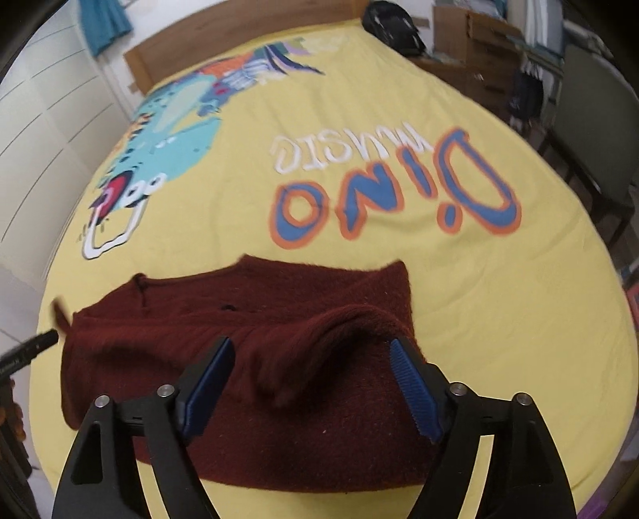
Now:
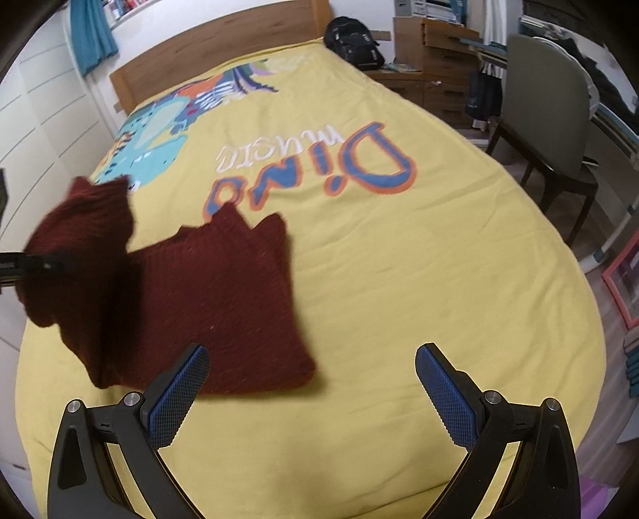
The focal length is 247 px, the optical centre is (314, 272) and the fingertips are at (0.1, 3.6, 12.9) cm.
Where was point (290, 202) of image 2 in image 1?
[398, 234]
